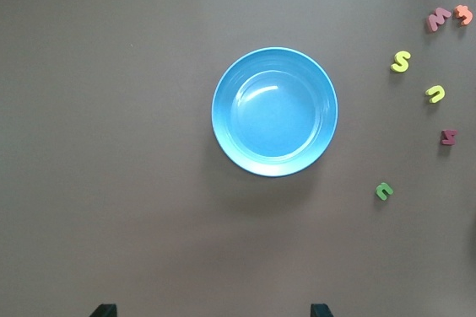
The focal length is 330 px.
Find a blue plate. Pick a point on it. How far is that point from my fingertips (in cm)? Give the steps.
Where the fingertips would meet: pixel (215, 310), depth ≈ 16.4 cm
Blue plate: pixel (275, 104), depth ≈ 52.3 cm
Ahead = object depth − fingertip depth = 52.3 − 16.4 = 35.9 cm
Right of the fingertips ≈ 7.4 cm
Down from the fingertips ≈ -19.6 cm
Distance = √(ahead² + right² + down²) = √(35.9² + 7.4² + (-19.6)²) = 41.6 cm
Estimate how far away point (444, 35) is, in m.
0.52
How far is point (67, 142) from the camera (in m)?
0.53
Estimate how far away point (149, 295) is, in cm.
58.6
